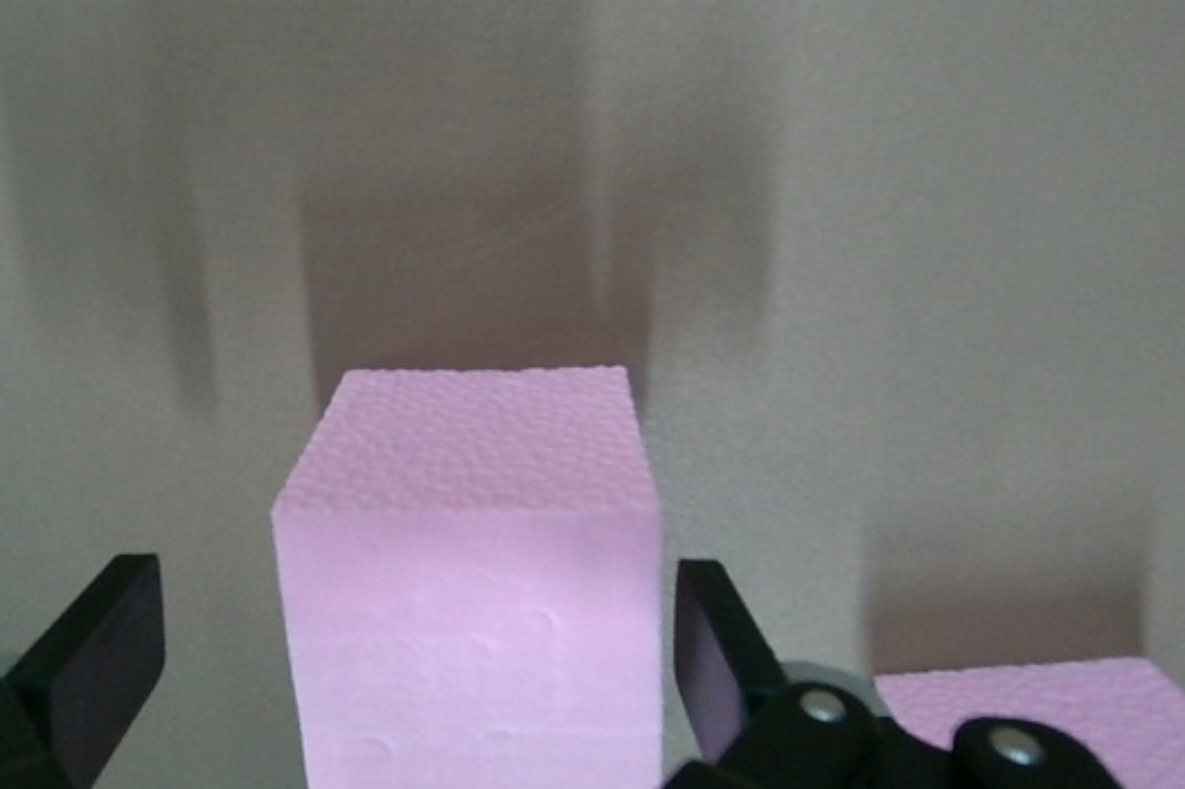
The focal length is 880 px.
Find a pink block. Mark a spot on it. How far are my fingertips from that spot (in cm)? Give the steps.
Where the fingertips would meet: pixel (418, 608), depth ≈ 16.4 cm
Pink block: pixel (469, 517), depth ≈ 13.0 cm
Ahead = object depth - fingertip depth = 13.0 - 16.4 = -3.4 cm
Right of the fingertips ≈ 1.0 cm
Down from the fingertips ≈ -2.7 cm
Straight-line distance = √(ahead² + right² + down²) = √((-3.4)² + 1.0² + (-2.7)²) = 4.5 cm
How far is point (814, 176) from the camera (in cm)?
17.4
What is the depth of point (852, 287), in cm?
17.9
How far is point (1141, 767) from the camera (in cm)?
17.3
